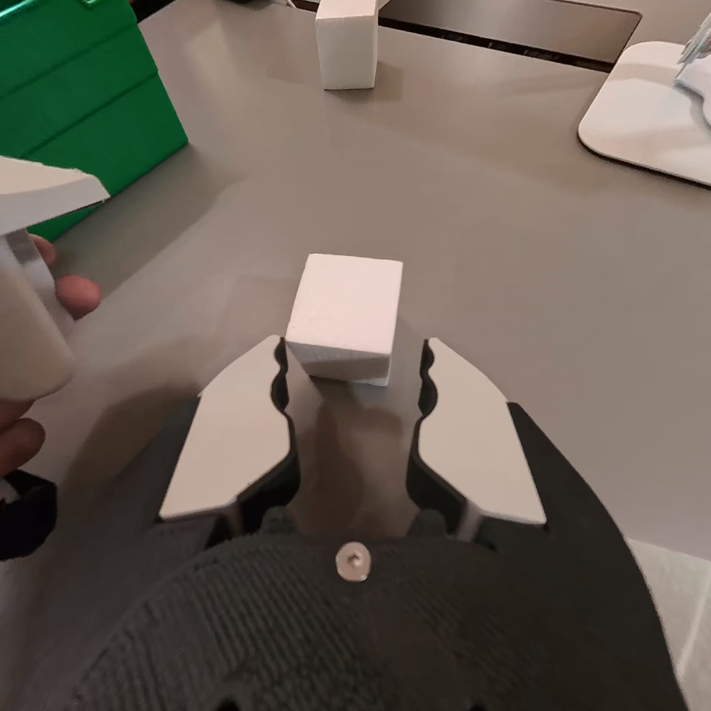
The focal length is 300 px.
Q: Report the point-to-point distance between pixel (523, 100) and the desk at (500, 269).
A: Around 185 mm.
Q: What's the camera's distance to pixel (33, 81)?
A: Somewhere near 178 mm.
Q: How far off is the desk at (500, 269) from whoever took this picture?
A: Around 194 mm.
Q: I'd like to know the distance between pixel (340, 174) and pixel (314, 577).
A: Just about 265 mm.
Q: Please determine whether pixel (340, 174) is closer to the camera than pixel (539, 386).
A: no
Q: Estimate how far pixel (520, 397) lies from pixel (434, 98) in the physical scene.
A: The distance is about 278 mm.
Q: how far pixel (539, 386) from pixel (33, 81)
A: Close to 345 mm.
